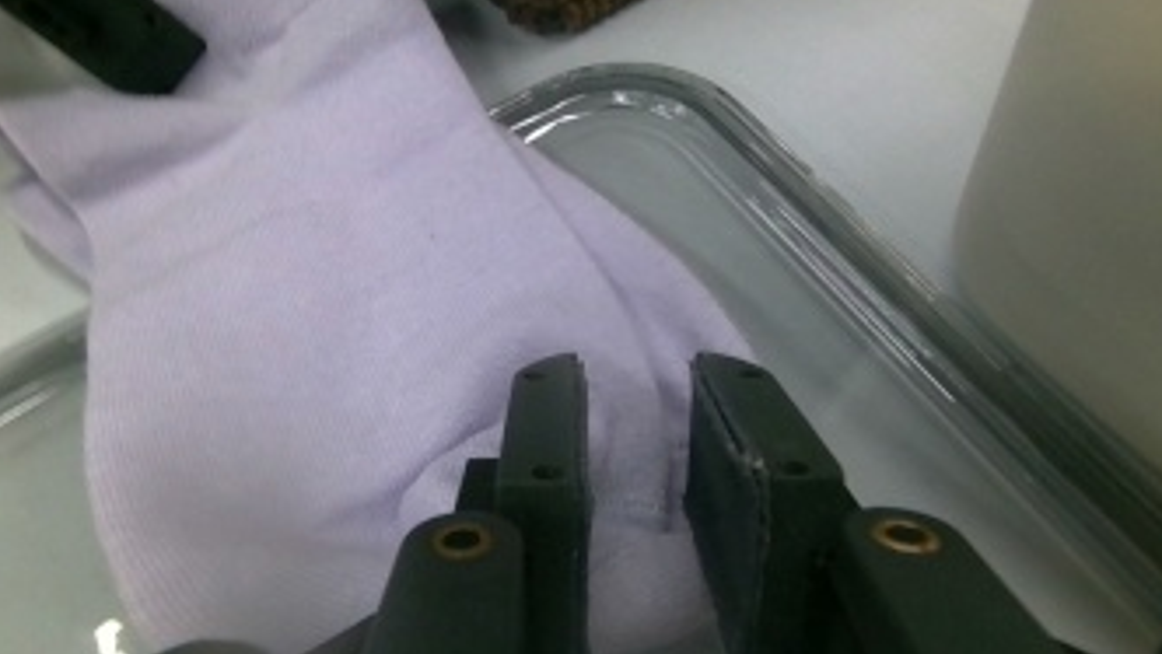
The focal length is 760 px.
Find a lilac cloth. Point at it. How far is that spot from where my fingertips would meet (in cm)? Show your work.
Where the fingertips would meet: pixel (629, 417), depth: about 11.2 cm
Lilac cloth: pixel (341, 257), depth: about 12.6 cm
Ahead = object depth - fingertip depth = 12.6 - 11.2 = 1.4 cm
Right of the fingertips: about -4.7 cm
Down from the fingertips: about -2.6 cm
Straight-line distance = sqrt(ahead^2 + right^2 + down^2) = sqrt(1.4^2 + (-4.7)^2 + (-2.6)^2) = 5.6 cm
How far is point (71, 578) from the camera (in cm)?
12.8
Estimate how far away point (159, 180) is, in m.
0.14
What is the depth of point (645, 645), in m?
0.10
